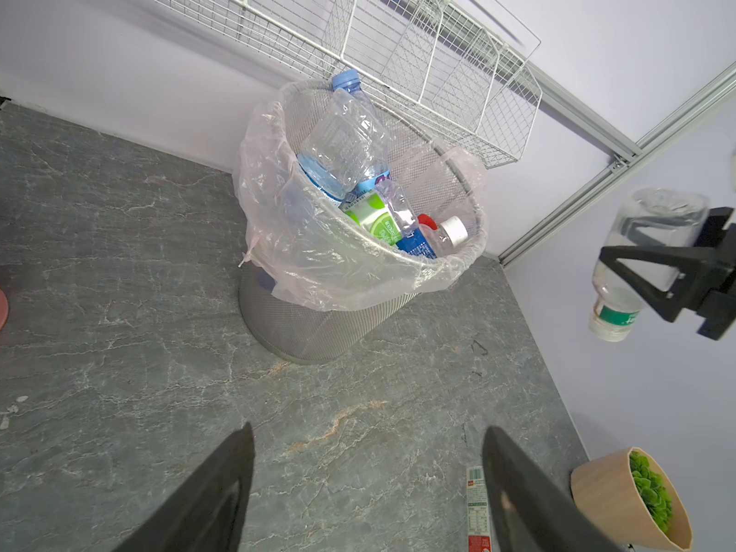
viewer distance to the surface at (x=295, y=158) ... 0.25 m.
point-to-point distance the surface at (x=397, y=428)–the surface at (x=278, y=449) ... 0.19 m.
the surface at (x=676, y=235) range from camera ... 0.29 m.
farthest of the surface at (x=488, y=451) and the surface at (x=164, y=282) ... The surface at (x=164, y=282).
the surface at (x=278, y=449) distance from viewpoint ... 0.39 m.
